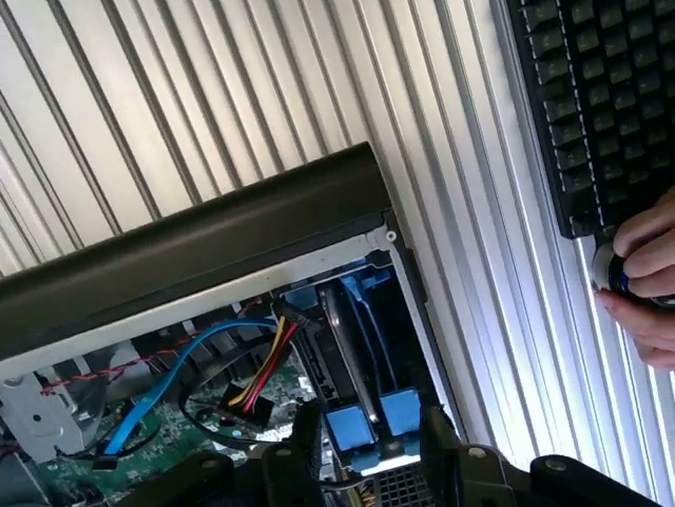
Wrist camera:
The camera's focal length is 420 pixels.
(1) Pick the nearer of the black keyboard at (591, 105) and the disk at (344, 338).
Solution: the disk
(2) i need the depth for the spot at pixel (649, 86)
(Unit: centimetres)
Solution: 29.7 centimetres
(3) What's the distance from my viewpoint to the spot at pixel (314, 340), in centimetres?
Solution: 22.5 centimetres
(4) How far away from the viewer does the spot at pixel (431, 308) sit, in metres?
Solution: 0.385 metres
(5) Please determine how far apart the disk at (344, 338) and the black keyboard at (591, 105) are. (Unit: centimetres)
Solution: 25.1 centimetres
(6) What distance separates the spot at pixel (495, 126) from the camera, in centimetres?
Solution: 34.0 centimetres
